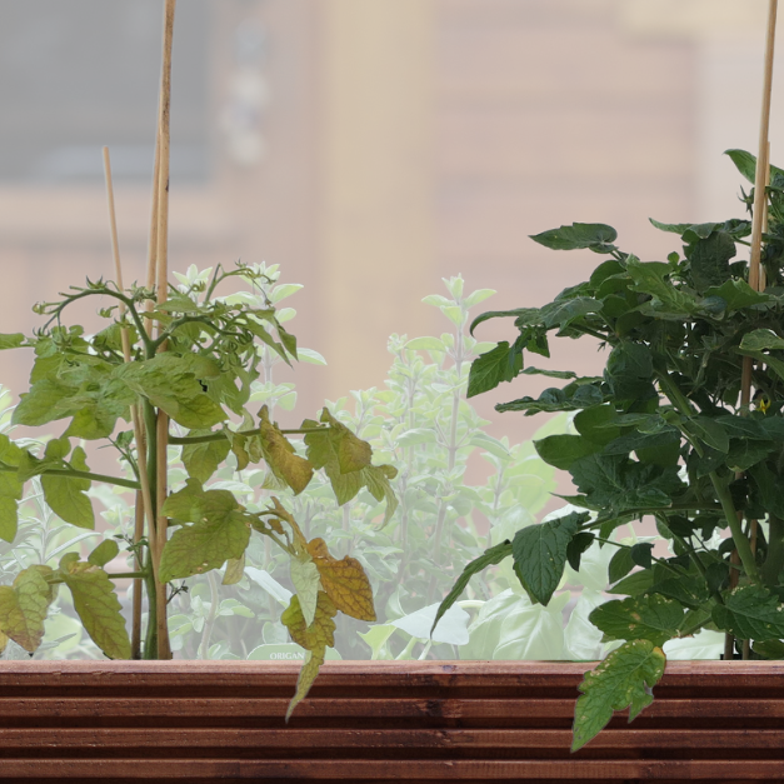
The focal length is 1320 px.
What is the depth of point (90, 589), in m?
0.971
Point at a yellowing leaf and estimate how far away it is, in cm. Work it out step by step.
Location: (310, 640)
Endpoints: (289, 720), (319, 594)
Size in pixels = √((319 - 289)² + (720 - 594)²) = 130 px
Actual size ≈ 9.2 cm
Depth = focal length · actual size / size in pixels = 1320 · 9.2 / 130 = 93.4 cm
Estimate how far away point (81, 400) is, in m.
0.935
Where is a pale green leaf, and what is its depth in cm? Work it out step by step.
Location: (617, 688)
Endpoints: (572, 750), (655, 647)
Size in pixels = √((655 - 572)² + (750 - 647)²) = 132 px
Actual size ≈ 9.0 cm
Depth = focal length · actual size / size in pixels = 1320 · 9.0 / 132 = 90.0 cm
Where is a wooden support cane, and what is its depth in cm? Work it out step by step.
Location: (134, 417)
Endpoints: (108, 151), (139, 655)
Size in pixels = √((139 - 108)² + (655 - 151)²) = 505 px
Actual size ≈ 41.2 cm
Depth = focal length · actual size / size in pixels = 1320 · 41.2 / 505 = 107.7 cm
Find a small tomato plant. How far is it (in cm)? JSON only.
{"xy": [772, 424], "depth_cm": 96.4}
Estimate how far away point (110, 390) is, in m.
0.913
